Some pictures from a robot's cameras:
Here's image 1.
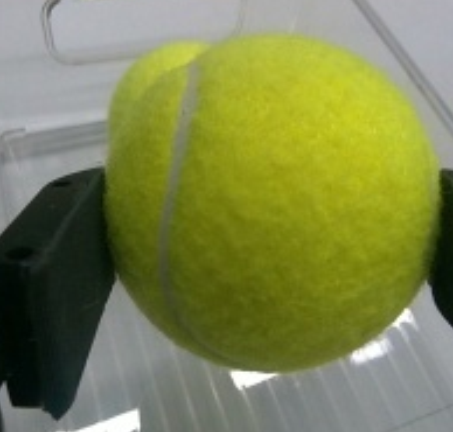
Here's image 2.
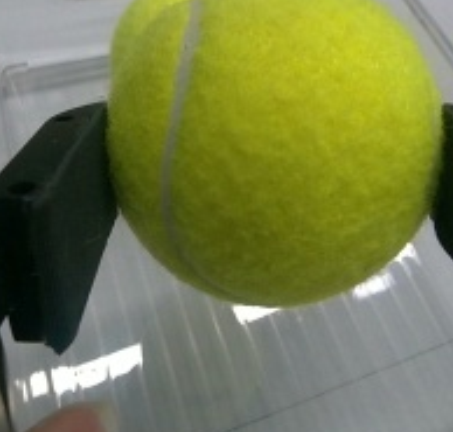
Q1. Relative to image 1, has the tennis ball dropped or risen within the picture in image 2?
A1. risen

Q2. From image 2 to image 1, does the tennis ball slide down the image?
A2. yes

